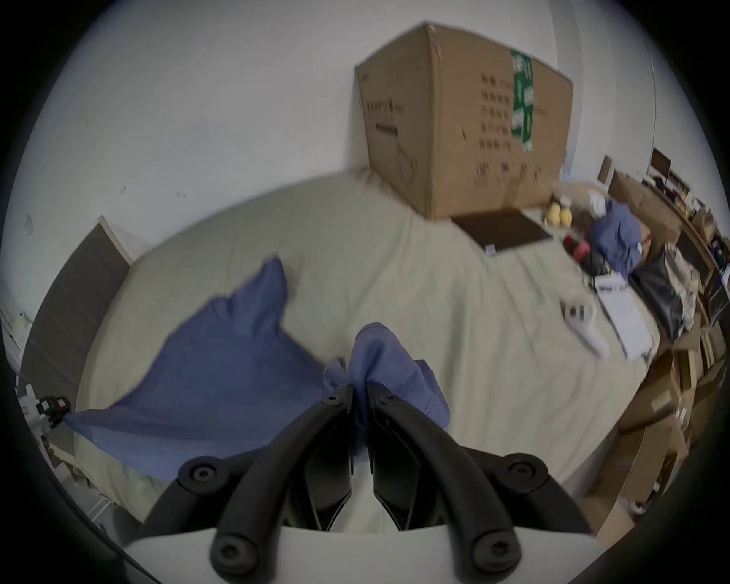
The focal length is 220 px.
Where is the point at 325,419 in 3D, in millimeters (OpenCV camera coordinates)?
(-15, 49, 73)

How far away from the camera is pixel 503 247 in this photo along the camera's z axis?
415mm

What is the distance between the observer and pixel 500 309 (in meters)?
0.314

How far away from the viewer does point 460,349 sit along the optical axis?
28.0cm

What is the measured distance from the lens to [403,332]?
0.308 metres

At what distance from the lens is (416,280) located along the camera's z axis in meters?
0.371

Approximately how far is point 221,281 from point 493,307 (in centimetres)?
55.3

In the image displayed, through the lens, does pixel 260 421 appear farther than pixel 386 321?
No

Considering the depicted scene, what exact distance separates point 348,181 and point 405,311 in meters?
0.585

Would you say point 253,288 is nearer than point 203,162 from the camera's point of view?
Yes

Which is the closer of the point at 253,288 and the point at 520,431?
the point at 520,431

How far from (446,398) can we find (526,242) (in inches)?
16.79

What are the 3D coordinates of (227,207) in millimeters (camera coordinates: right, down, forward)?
(-568, -354, 733)

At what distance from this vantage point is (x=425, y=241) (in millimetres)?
443

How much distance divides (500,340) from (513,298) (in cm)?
9.6

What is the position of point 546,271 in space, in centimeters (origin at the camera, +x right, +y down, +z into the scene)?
(39.3, -4.6, 36.0)

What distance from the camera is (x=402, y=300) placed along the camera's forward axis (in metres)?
0.345

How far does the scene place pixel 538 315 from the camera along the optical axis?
297 mm

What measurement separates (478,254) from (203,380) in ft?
1.842

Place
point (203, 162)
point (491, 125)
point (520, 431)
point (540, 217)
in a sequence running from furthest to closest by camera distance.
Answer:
point (203, 162), point (540, 217), point (491, 125), point (520, 431)

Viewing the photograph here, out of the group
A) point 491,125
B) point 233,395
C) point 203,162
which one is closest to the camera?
point 233,395

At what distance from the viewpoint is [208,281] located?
0.427 meters

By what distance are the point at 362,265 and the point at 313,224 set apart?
0.212 metres
